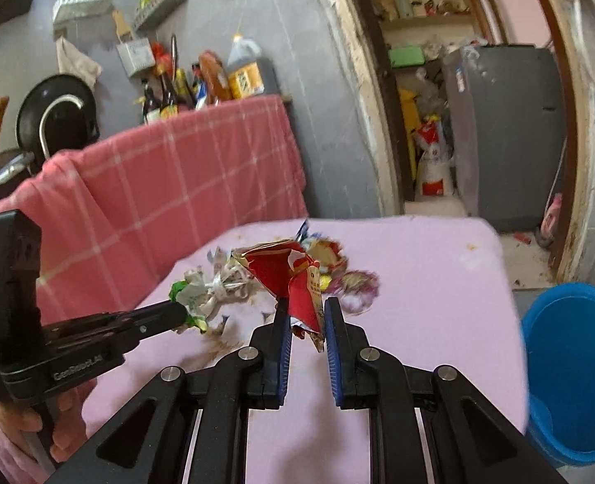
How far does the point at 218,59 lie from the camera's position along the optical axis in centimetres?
68.1

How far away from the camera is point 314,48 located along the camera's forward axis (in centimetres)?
56.7

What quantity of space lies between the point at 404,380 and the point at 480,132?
3.553 feet

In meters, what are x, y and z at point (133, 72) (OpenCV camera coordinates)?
(-0.617, -0.626, 0.636)

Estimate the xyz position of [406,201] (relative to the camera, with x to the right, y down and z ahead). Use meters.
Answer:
(0.684, -0.251, 1.481)

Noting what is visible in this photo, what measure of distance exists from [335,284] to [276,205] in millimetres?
441

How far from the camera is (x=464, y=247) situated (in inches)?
9.26

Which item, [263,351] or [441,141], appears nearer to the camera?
[263,351]

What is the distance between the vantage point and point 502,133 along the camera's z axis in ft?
2.29

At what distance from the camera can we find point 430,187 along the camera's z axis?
1429 mm

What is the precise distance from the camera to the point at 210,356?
0.677 feet

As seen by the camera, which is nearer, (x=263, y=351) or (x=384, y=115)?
(x=263, y=351)

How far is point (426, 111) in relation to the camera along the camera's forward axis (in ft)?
4.30

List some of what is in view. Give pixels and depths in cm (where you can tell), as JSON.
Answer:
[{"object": "red wrapper", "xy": [295, 277], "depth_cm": 12.6}, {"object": "round blue plastic bucket", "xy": [584, 360]}]

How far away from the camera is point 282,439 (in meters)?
0.13

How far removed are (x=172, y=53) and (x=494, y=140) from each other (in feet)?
4.43

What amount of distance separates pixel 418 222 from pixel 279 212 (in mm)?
403

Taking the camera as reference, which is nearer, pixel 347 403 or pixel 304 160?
pixel 347 403
